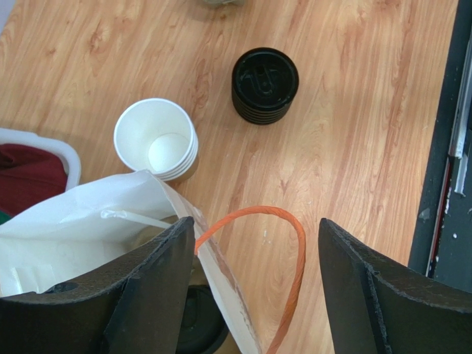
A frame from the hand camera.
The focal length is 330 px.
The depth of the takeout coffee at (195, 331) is 35 cm.
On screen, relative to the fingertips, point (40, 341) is lower.
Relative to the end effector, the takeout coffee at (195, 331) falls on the left.
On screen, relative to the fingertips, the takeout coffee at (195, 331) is lower.
